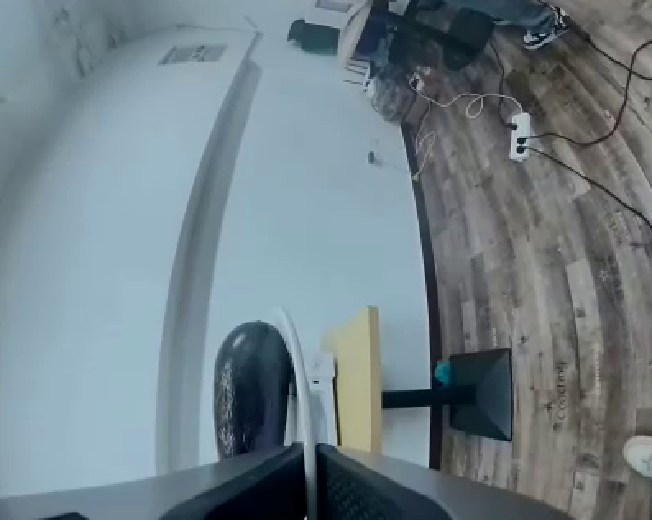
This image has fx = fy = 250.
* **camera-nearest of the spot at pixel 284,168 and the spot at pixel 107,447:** The spot at pixel 107,447
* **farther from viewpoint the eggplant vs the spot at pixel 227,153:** The spot at pixel 227,153
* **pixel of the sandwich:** No sandwich in view
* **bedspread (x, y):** Bedspread not visible
